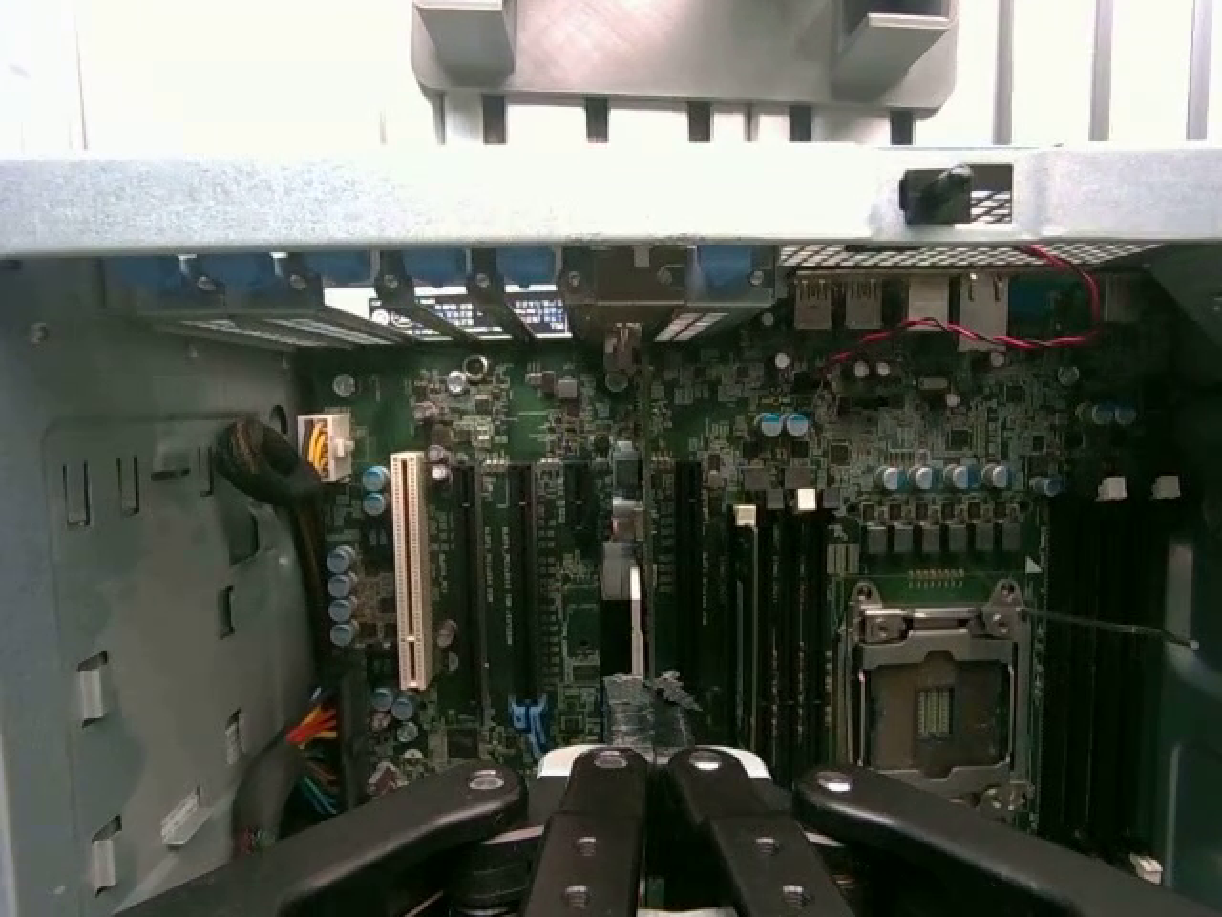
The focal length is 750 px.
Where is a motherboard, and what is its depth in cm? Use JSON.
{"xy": [783, 516], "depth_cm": 27.8}
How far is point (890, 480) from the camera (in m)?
0.275
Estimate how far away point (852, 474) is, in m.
0.283
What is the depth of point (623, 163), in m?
0.125
